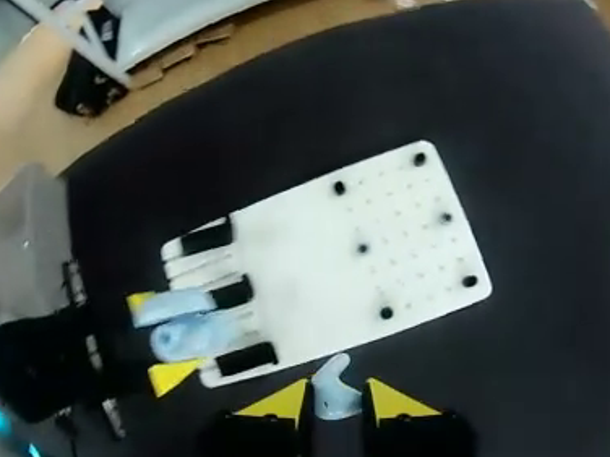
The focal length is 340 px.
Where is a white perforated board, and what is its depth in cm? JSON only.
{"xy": [330, 260], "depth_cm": 31.2}
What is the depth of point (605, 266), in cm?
29.0
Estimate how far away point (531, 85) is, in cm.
31.5
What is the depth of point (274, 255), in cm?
31.7
